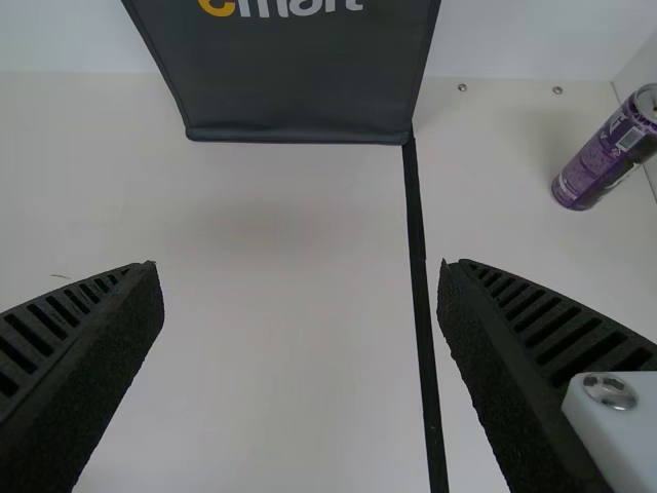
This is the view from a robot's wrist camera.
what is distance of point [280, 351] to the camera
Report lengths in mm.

427

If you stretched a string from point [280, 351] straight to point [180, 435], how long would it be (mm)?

125

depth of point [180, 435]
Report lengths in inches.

15.4

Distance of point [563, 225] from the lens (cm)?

49.5

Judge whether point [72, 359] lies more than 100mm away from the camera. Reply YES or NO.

NO

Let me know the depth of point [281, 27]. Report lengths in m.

0.397

